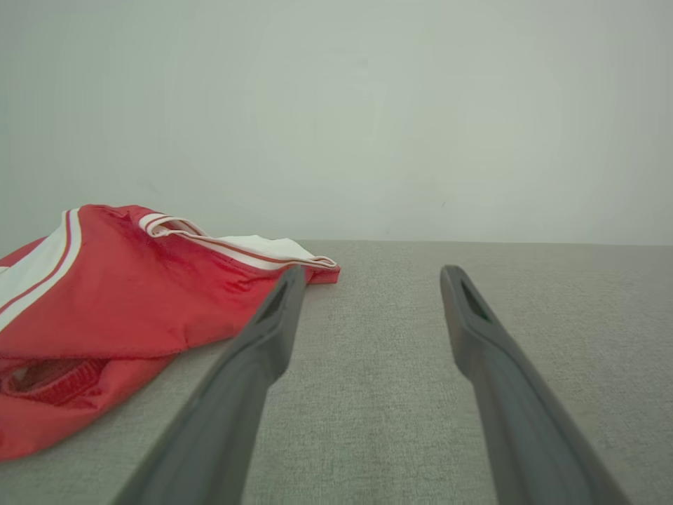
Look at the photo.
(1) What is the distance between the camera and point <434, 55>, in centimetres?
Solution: Somewhere near 57.5 centimetres.
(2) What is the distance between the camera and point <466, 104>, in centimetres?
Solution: Somewhere near 60.7 centimetres.
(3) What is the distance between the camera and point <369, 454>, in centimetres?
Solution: Somewhere near 20.3 centimetres.
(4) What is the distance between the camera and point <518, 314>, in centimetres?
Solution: Somewhere near 30.7 centimetres.
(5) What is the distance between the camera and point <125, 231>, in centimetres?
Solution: Somewhere near 27.7 centimetres.
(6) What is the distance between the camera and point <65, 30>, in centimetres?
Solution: Somewhere near 57.4 centimetres.
